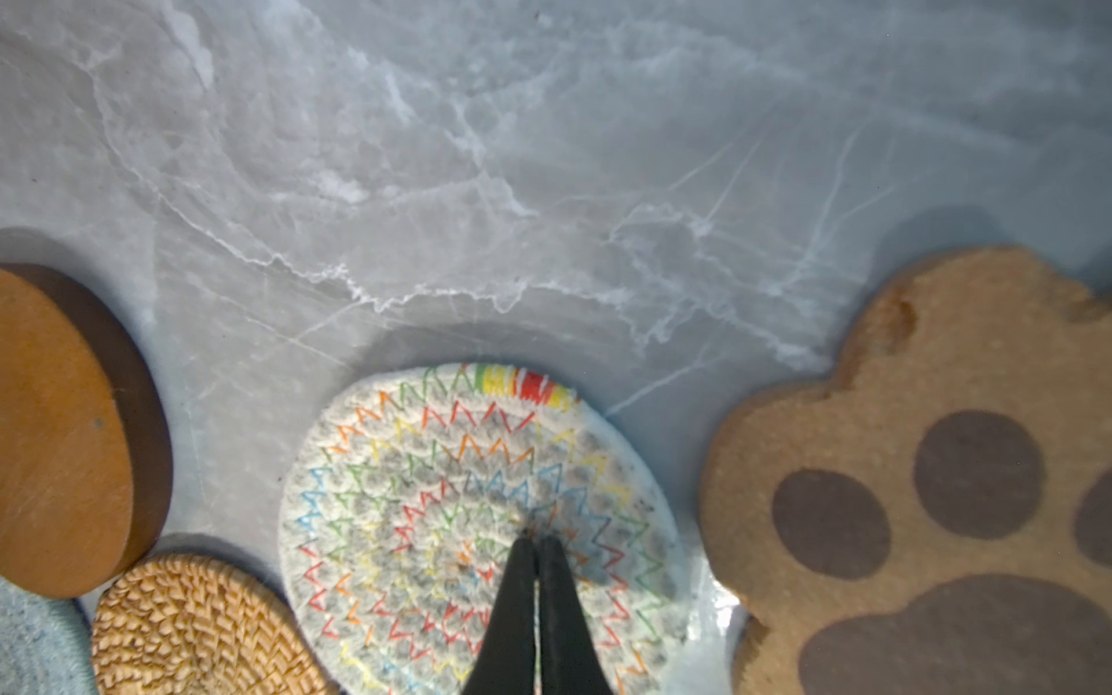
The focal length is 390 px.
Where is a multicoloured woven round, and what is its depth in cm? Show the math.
Position in the image: (449, 457)
Endpoints: (280, 529), (676, 529)
Size in the image = 676 - 280 = 396 px
Real size ≈ 10.6 cm
Distance from the camera = focal length * real size / size in the image = 390 * 10.6 / 396 = 10.4 cm
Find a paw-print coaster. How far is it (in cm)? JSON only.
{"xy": [905, 496], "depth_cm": 7.7}
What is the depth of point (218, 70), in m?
0.105
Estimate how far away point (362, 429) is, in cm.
10.0
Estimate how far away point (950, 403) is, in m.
0.073
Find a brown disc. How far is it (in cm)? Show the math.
Position in the image: (87, 474)
Endpoints: (86, 289), (86, 592)
Size in the image = 592 - 289 = 303 px
Real size ≈ 9.9 cm
Distance from the camera = focal length * real size / size in the image = 390 * 9.9 / 303 = 12.7 cm
